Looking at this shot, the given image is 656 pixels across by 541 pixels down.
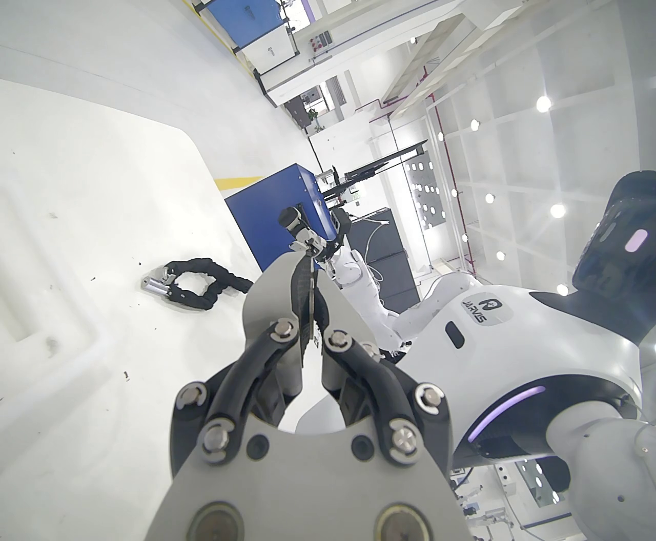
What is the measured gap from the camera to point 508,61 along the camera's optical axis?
382.1cm

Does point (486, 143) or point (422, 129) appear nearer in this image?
point (486, 143)

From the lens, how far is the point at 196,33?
2603 millimetres

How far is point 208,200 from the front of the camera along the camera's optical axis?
2.054 ft

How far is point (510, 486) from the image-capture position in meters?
4.273

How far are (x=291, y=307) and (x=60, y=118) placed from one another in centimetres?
46.2

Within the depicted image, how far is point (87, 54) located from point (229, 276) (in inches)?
60.01

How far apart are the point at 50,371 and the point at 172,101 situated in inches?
84.97

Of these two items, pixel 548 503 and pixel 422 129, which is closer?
pixel 548 503

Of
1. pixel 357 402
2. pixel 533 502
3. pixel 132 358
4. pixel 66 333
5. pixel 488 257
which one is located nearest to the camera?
pixel 357 402

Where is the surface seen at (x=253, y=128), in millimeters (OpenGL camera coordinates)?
(-833, 2024, -3351)

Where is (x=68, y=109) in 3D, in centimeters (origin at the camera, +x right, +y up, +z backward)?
(-35.8, 24.1, -32.1)

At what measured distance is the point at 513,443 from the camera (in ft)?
1.118

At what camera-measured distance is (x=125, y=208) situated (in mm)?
373

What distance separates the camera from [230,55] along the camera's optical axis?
3.621 meters

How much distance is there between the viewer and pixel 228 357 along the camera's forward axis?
18.87 inches

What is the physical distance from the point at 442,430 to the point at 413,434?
0.034ft
